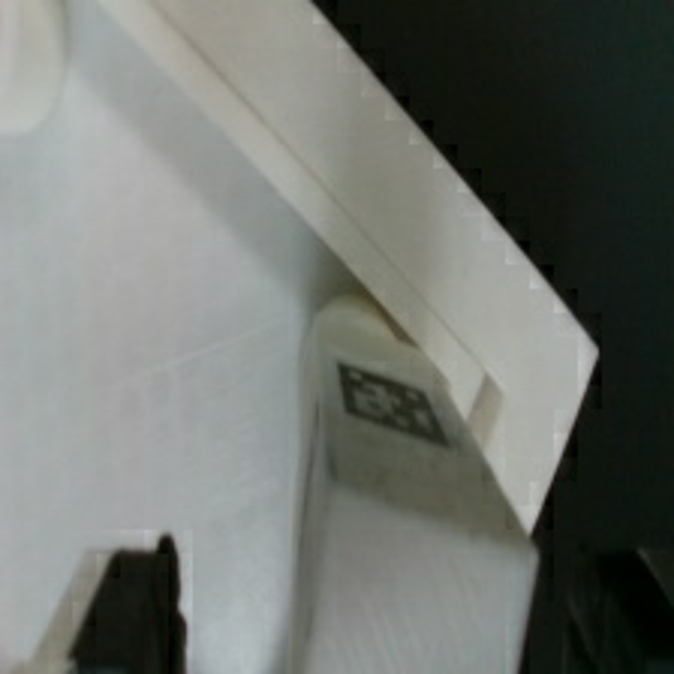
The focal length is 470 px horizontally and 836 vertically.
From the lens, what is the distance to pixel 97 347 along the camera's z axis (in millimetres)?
151

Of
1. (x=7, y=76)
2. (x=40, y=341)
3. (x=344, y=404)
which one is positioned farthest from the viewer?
(x=40, y=341)

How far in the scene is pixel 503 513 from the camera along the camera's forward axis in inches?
2.96

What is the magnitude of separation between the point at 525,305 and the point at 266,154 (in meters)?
0.074

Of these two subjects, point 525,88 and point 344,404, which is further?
point 525,88

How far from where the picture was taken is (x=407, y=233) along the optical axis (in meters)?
0.127

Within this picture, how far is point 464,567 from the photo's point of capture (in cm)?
6.7

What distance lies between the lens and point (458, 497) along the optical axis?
0.243ft

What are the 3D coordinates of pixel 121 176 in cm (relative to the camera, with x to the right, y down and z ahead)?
(-6.7, -2.7, 14.6)

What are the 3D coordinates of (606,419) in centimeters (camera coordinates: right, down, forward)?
(9.4, 1.8, 16.9)

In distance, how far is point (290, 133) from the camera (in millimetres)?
123

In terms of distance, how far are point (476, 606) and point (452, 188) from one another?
74mm

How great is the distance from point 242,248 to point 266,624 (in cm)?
7.4

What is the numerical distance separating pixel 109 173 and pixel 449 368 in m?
0.107

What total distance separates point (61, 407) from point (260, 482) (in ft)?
0.211

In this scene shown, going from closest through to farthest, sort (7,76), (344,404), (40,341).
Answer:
(344,404) < (7,76) < (40,341)

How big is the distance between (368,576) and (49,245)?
12.8cm

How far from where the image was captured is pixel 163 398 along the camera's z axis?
15.5 cm

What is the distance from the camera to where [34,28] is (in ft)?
0.419

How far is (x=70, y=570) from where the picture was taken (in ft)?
0.520

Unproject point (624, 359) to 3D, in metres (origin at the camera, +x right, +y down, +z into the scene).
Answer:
(0.099, 0.005, 0.167)

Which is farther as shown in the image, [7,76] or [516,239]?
[516,239]

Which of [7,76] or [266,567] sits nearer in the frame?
[7,76]
